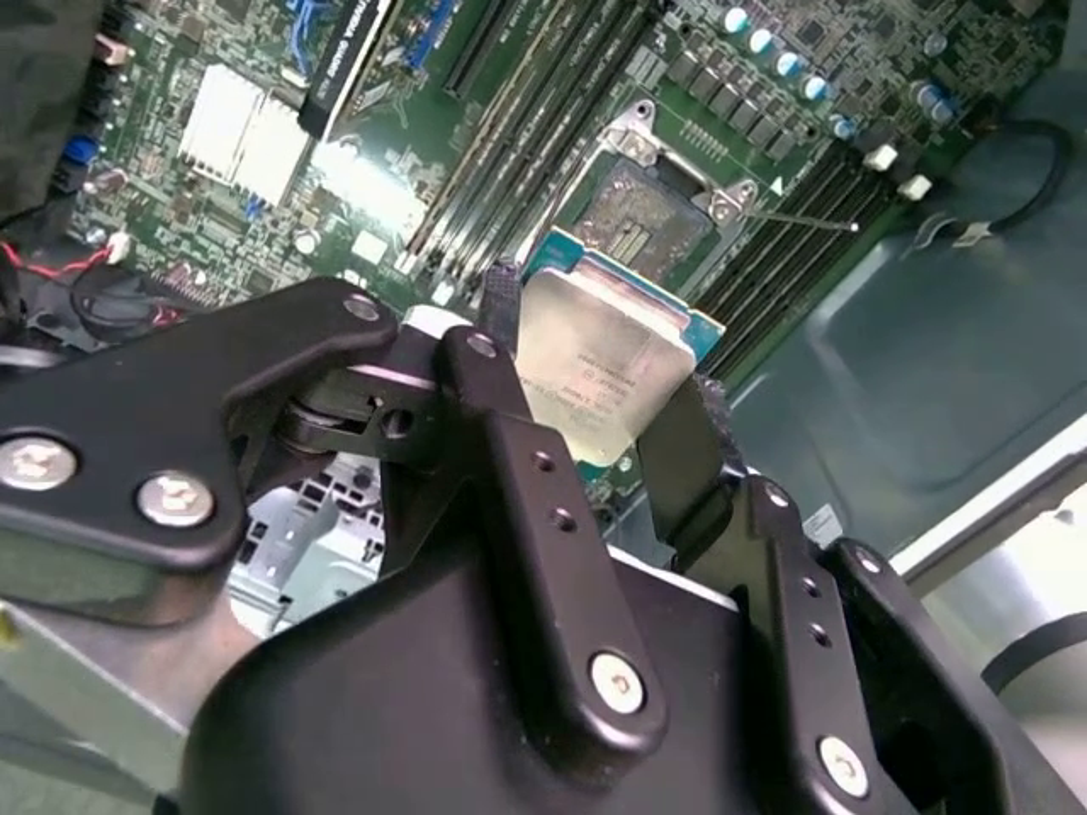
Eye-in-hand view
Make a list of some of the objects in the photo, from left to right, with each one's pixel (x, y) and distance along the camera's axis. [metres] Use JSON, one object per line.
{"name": "black cable", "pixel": [85, 289], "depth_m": 0.314}
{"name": "black memory slot", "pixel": [444, 224], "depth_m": 0.295}
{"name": "black memory slot", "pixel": [466, 73], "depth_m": 0.260}
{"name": "green motherboard", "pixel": [471, 129], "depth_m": 0.277}
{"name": "black memory slot", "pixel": [537, 170], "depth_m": 0.282}
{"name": "metal CPU socket", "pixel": [632, 216], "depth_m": 0.291}
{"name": "black cable", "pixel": [1062, 143], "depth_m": 0.230}

